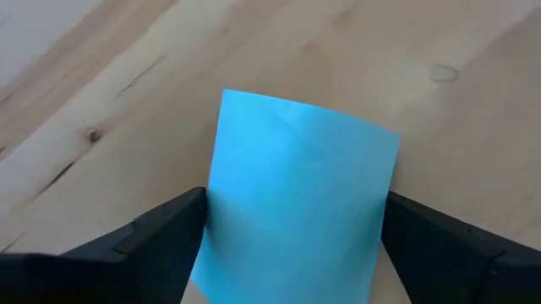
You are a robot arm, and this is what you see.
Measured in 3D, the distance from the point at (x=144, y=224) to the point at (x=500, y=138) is 0.130 m.
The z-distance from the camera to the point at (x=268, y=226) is 0.088 m.
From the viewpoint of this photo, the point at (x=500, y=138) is 0.106 m away.
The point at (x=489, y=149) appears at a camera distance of 0.107 m.
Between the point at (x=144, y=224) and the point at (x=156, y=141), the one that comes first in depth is the point at (x=144, y=224).
